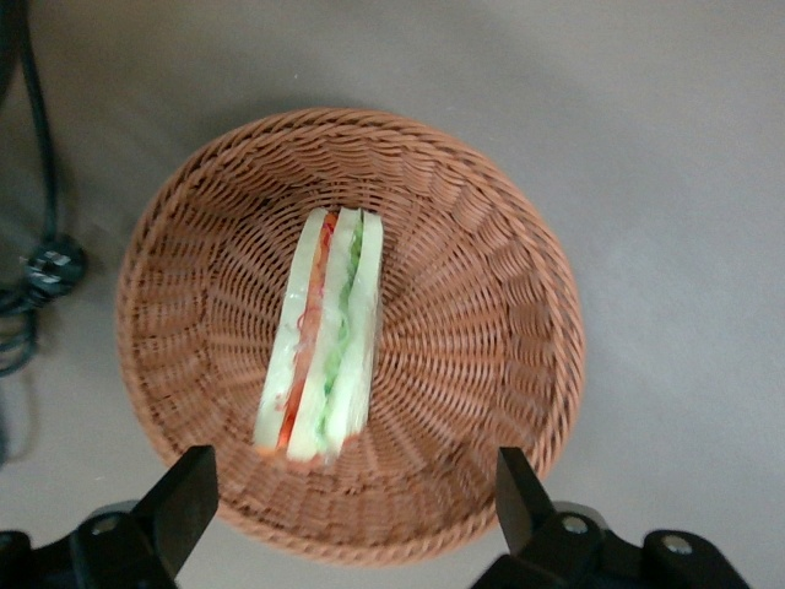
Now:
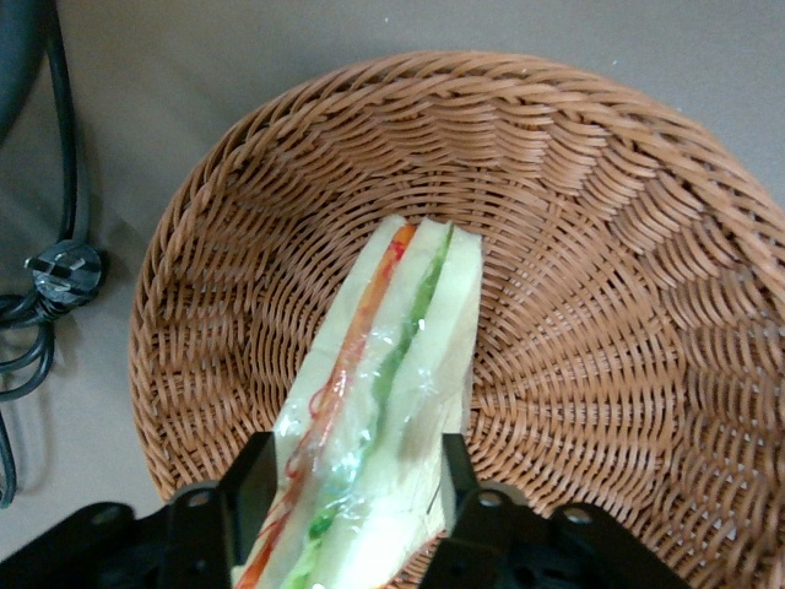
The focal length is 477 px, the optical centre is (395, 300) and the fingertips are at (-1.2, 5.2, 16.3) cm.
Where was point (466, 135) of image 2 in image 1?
[351, 159]
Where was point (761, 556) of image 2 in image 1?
[544, 415]
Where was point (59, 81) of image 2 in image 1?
[38, 115]
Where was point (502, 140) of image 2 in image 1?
[374, 162]
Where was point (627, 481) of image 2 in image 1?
[477, 388]
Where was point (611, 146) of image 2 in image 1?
[437, 167]
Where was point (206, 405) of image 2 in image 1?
[175, 361]
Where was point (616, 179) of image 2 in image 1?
[447, 187]
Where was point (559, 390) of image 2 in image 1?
[427, 328]
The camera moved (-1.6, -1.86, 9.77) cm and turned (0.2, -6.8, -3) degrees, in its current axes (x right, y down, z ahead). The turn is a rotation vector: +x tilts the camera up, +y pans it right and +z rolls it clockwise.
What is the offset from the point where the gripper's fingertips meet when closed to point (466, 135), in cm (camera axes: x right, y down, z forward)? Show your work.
Match in image 1: (351, 159)
Lens distortion: small
Without the rotation = (351, 159) rotated by (-0.2, 6.8, 3) degrees = (415, 161)
Parallax in x = 415 − 466 = -51 px
Pixels from centre = 415 − 395 = 20 px
Depth = (focal length × move right − pixels from centre × move ahead) ÷ parallax = (477 × (-1.6) − 20 × 9.77) ÷ (-51) = (-763.2 − 195.4) ÷ (-51) = -958.6 ÷ (-51) = 18.8 cm
Right of the camera = (x − centre x) × depth ÷ focal length = (466 − 395) × 18.8 ÷ 477 = 2.8 cm
Down from the camera = (y − centre y) × depth ÷ focal length = (135 − 300) × 18.8 ÷ 477 = -6.5 cm
From the fingertips = (right, down, depth) − fingertips = (2.8, -6.5, 18.8) − (-1.2, 5.2, 16.3) = (4.0, -11.7, 2.5) cm
Between the fingers? no
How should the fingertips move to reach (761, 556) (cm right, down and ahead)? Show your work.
Match in image 1: (544, 415)
Lens distortion: small
Without the rotation = (544, 415) rotated by (-0.2, 6.8, 3) degrees = (602, 432)
Parallax in x = 602 − 761 = -159 px
Pixels from centre = 602 − 395 = 207 px
Depth = (focal length × move right − pixels from centre × move ahead) ÷ parallax = (477 × (-1.6) − 207 × 9.77) ÷ (-159) = (-763.2 − 2022.39) ÷ (-159) = -2785.59 ÷ (-159) = 17.5 cm
Right of the camera = (x − centre x) × depth ÷ focal length = (761 − 395) × 17.5 ÷ 477 = 13.4 cm
Down from the camera = (y − centre y) × depth ÷ focal length = (556 − 300) × 17.5 ÷ 477 = 9.4 cm
From the fingertips = (right, down, depth) − fingertips = (13.4, 9.4, 17.5) − (-1.2, 5.2, 16.3) = (14.6, 4.2, 1.2) cm
Between the fingers? no
